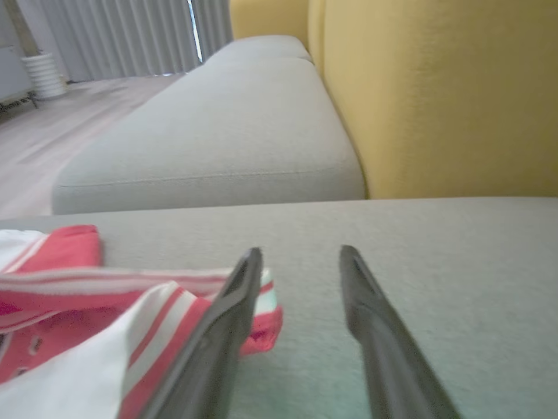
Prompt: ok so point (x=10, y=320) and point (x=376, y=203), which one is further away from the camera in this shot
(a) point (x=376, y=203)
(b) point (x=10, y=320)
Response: (a) point (x=376, y=203)

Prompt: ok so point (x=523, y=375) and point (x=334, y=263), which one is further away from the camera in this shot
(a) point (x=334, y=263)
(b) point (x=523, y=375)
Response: (a) point (x=334, y=263)

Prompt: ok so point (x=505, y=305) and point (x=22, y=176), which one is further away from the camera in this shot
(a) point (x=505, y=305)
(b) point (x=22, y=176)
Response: (b) point (x=22, y=176)

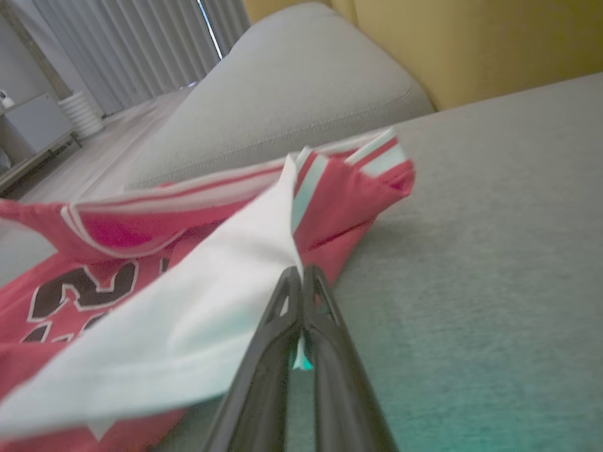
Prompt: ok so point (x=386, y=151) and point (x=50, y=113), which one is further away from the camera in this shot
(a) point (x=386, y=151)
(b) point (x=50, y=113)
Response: (b) point (x=50, y=113)

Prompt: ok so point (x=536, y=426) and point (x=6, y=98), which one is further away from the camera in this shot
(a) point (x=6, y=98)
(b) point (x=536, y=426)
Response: (a) point (x=6, y=98)

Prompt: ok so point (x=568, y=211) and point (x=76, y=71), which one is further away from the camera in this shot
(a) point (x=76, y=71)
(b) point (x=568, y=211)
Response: (a) point (x=76, y=71)

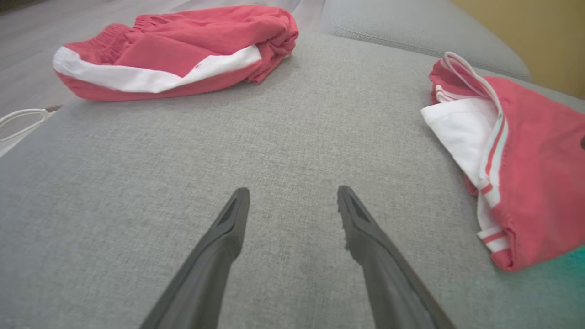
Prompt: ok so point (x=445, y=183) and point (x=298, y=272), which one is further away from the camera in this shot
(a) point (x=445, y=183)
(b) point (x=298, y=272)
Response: (a) point (x=445, y=183)

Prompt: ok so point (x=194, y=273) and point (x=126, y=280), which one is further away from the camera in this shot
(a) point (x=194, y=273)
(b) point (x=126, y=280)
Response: (b) point (x=126, y=280)

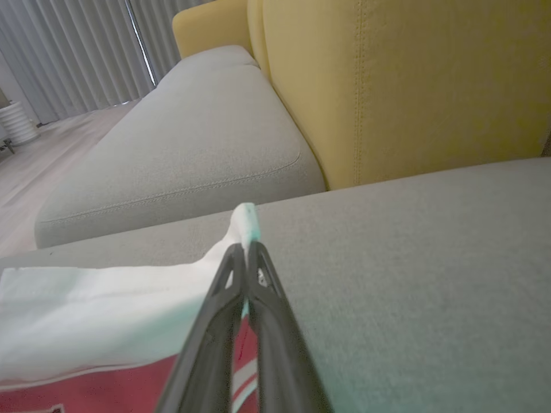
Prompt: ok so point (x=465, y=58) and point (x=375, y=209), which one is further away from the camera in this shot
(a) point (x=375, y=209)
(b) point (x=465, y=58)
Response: (b) point (x=465, y=58)

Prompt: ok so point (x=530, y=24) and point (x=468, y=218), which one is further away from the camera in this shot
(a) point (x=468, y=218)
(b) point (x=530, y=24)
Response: (b) point (x=530, y=24)

